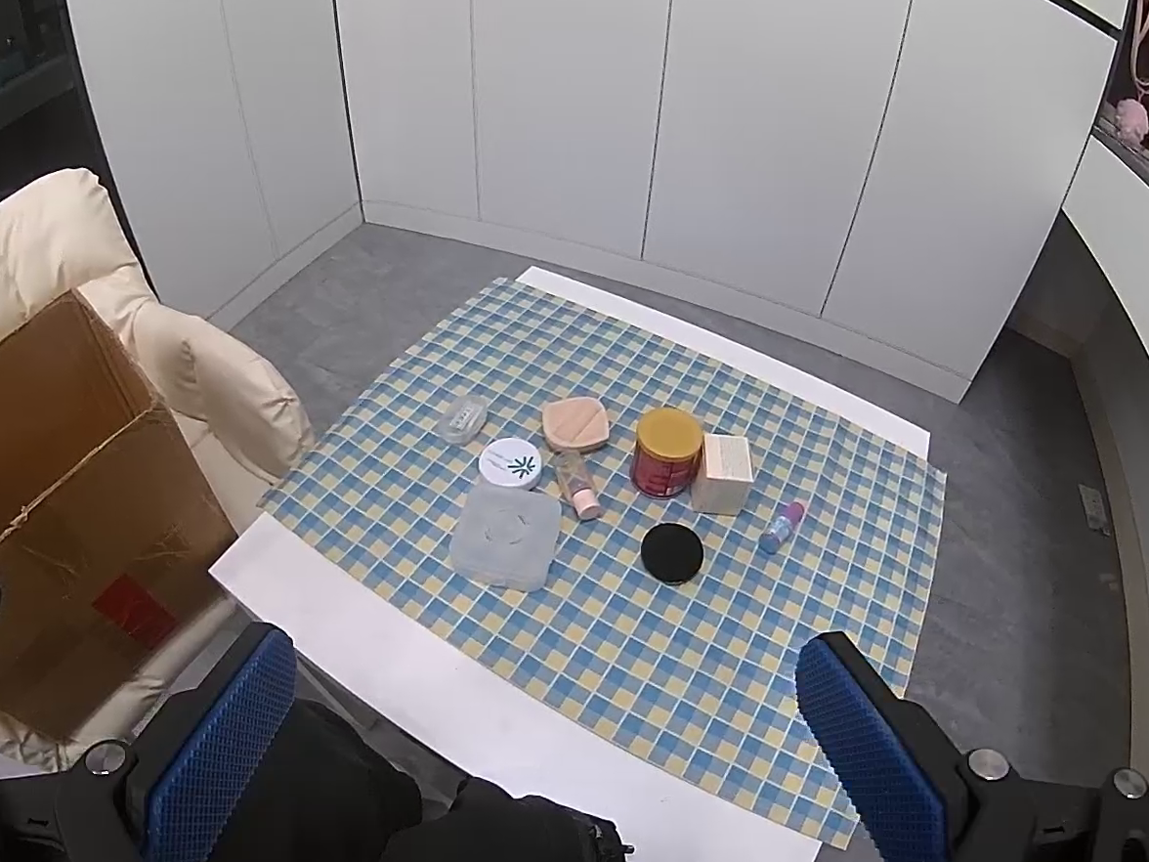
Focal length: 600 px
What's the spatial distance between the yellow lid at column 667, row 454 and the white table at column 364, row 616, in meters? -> 0.278 meters
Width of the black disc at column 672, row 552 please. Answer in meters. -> 0.055 meters
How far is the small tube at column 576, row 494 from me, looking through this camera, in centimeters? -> 51.1 centimeters
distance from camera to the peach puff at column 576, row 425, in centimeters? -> 56.3 centimeters
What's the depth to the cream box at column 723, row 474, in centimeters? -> 48.6 centimeters
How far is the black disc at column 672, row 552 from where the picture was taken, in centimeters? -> 48.8 centimeters
